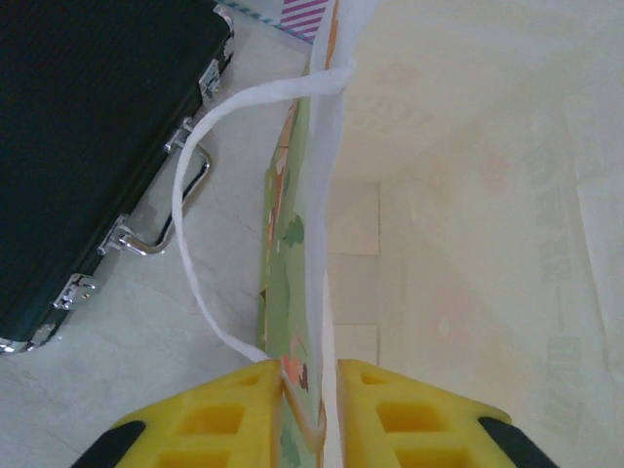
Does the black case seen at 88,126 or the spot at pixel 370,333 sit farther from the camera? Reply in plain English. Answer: Checking the black case seen at 88,126 against the spot at pixel 370,333, the farther from the camera turns out to be the spot at pixel 370,333.
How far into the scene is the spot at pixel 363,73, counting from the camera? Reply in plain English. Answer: In this image, the depth of the spot at pixel 363,73 is roughly 21.1 centimeters.
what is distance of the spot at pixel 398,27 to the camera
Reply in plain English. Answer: The spot at pixel 398,27 is at a depth of 17.5 centimeters.
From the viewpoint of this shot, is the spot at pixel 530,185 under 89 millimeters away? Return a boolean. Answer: False
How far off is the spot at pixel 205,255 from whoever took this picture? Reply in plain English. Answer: Measured from the camera, the spot at pixel 205,255 is 33.2 centimeters away.
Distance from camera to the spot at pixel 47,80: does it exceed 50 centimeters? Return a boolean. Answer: False
